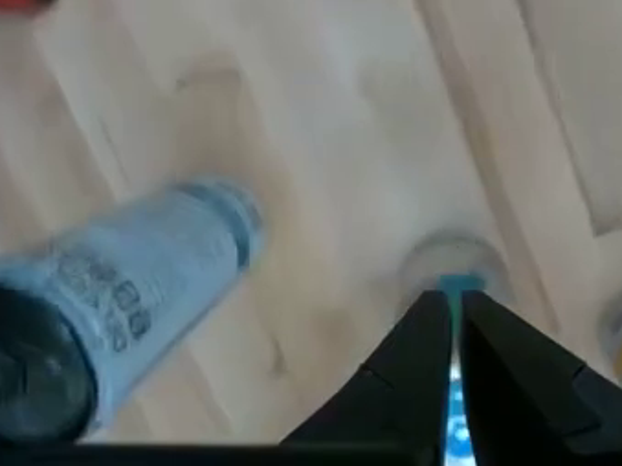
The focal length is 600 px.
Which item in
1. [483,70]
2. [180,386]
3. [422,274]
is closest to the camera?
[483,70]

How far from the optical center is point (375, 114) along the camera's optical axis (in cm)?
28.3

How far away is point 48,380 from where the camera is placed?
16.7 cm

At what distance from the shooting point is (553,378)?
0.067 meters

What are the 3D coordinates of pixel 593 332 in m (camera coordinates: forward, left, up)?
(0.288, -0.145, -0.051)

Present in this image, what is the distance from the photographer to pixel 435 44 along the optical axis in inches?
10.58

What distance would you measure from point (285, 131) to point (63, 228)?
13.1 centimetres

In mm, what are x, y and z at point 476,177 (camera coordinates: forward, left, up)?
(280, -80, 27)

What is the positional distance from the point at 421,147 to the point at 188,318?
0.442ft

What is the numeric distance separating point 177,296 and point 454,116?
0.493 ft

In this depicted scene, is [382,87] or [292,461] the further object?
[382,87]

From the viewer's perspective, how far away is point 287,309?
32.1 centimetres

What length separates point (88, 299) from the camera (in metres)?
0.171

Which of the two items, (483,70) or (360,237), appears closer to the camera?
(483,70)

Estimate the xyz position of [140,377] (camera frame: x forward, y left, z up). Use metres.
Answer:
(0.190, 0.050, -0.043)

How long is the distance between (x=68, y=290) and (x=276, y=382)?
0.602ft

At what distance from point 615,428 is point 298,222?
0.254m

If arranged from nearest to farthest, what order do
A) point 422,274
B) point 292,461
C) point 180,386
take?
point 292,461 → point 422,274 → point 180,386

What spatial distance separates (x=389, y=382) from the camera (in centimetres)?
7.0

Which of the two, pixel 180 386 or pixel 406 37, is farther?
pixel 180 386

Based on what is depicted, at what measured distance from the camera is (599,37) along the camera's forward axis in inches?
9.89

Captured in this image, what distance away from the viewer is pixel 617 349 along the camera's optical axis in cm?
25.8

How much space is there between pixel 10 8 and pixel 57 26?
3.3cm
